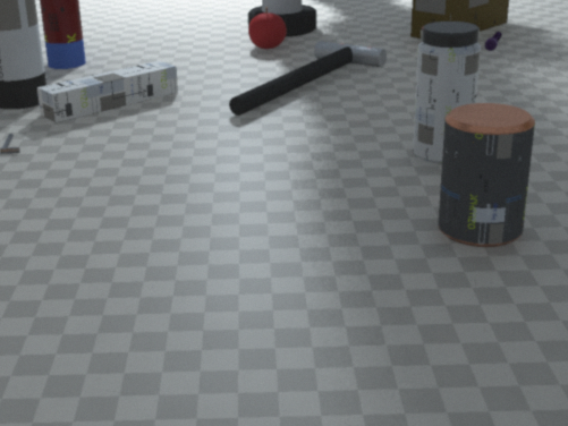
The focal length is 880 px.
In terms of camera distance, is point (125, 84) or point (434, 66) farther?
point (125, 84)

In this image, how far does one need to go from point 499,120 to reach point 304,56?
0.686m

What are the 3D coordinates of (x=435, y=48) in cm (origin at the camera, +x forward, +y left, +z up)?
(91.4, -15.5, 16.8)

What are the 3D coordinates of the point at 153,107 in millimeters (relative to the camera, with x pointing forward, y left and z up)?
(1173, 174, 142)

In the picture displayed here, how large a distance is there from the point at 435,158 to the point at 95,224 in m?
0.369

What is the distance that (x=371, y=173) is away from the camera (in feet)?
3.088

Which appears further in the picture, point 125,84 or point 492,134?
point 125,84

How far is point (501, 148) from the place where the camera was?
29.10 inches

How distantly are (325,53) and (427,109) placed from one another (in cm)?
44.7

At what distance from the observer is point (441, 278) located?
0.731 meters

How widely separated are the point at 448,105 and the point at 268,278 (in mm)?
315

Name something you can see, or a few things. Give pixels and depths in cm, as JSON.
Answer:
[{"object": "jar", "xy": [443, 82], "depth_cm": 92.0}, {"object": "can", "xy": [485, 173], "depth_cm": 74.9}, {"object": "box", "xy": [463, 5], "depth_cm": 145.6}, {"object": "hammer", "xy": [308, 73], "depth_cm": 123.7}]

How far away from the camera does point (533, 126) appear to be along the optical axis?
751mm

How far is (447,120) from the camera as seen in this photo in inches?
30.08

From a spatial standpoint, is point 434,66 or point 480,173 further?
point 434,66

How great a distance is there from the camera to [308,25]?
152.7 centimetres

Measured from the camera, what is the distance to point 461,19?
146.6 cm

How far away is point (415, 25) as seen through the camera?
58.21 inches
